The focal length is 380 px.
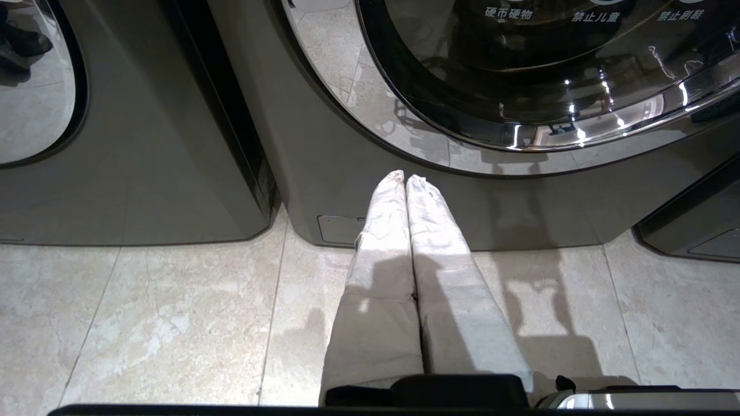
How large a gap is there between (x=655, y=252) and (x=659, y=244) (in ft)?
0.12

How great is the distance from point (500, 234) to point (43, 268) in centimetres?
92.0

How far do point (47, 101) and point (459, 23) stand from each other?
0.45m

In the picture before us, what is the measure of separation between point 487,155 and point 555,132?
0.267 feet

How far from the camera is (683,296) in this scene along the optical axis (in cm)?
75.2

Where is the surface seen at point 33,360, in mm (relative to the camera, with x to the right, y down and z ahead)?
(-624, 279, 698)

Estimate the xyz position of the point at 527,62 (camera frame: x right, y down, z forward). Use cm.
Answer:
(16.1, -15.2, 39.2)

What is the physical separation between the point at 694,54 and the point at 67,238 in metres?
1.01

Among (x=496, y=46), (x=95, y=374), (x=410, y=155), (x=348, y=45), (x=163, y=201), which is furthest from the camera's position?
(x=95, y=374)

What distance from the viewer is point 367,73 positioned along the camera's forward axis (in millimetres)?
365

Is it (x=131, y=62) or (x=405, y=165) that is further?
(x=405, y=165)

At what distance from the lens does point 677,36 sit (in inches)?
13.99

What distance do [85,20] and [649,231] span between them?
3.118ft

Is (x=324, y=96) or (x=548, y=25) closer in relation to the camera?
(x=548, y=25)

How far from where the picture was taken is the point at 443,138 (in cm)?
44.5

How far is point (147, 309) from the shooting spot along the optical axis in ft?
2.41

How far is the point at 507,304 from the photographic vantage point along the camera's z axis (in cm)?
74.3

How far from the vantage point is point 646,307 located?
0.74 meters

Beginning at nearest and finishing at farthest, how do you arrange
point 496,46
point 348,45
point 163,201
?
1. point 348,45
2. point 496,46
3. point 163,201

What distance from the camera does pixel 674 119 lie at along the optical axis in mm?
422

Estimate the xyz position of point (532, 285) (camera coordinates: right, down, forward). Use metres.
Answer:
(0.323, 0.152, 0.759)

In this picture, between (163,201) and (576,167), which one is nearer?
(576,167)

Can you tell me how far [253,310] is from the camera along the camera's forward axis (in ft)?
2.41
